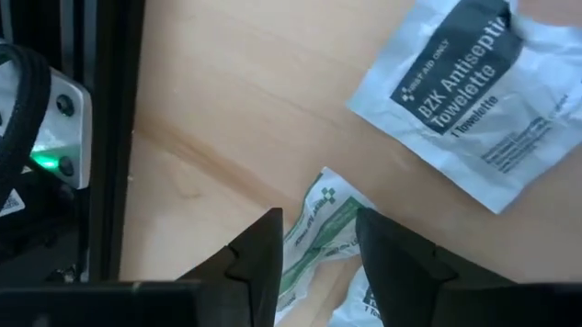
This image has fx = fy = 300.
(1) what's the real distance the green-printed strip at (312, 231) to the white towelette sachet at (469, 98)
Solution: Approximately 2.8 inches
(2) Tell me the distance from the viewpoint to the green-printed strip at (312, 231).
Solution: Approximately 4.7 inches
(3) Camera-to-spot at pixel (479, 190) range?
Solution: Approximately 3.6 inches
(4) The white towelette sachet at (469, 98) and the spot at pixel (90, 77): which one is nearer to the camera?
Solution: The white towelette sachet at (469, 98)
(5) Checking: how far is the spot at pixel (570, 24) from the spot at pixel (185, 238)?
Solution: Approximately 6.5 inches
